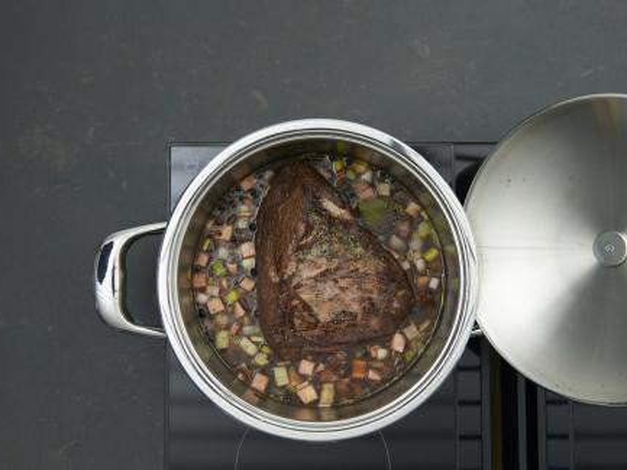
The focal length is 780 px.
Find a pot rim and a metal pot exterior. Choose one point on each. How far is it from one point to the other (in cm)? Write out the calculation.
Pot rim: at (215, 382), depth: about 60.3 cm
Metal pot exterior: at (210, 360), depth: about 64.5 cm
Offset across the image: about 1.5 cm
Depth offset = 64.5 - 60.3 = 4.2 cm
Distance = sqrt(offset across the image^2 + depth offset^2) = sqrt(1.5^2 + 4.2^2) = 4.5 cm
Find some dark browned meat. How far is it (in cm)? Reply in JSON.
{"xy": [322, 269], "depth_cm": 66.6}
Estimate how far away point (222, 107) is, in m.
0.867
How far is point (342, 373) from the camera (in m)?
0.675
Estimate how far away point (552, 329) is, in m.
0.628
